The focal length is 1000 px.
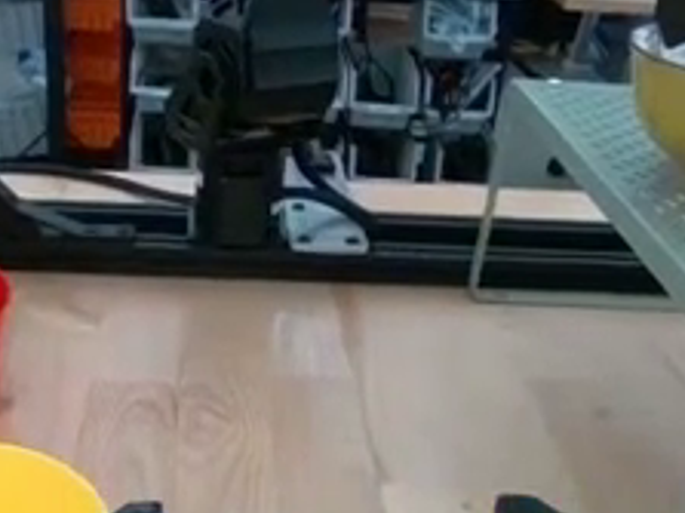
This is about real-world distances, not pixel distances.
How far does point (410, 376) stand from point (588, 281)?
176 mm

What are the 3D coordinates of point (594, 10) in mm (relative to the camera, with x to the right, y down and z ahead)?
(506, -496, 2182)

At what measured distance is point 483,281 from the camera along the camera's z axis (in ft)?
2.151

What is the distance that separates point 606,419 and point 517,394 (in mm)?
46

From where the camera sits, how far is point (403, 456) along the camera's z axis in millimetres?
476

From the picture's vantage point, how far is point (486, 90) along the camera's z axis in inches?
89.31

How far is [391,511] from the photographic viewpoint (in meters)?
0.437

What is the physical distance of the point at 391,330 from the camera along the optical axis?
0.592 metres

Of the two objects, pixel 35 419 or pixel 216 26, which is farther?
pixel 216 26

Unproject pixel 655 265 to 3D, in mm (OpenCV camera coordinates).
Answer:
(113, 5, 383)

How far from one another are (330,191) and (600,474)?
27.0 cm

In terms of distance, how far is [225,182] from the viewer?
2.028ft

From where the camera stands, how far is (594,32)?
2.379 metres

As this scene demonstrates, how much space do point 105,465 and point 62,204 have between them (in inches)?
10.55

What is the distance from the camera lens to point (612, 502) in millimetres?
462

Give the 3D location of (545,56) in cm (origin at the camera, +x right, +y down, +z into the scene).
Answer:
(45.4, -45.0, 241.5)

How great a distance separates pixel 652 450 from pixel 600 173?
0.149m

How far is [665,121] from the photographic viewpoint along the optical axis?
41.4 centimetres

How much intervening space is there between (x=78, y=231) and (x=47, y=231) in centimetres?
2.0
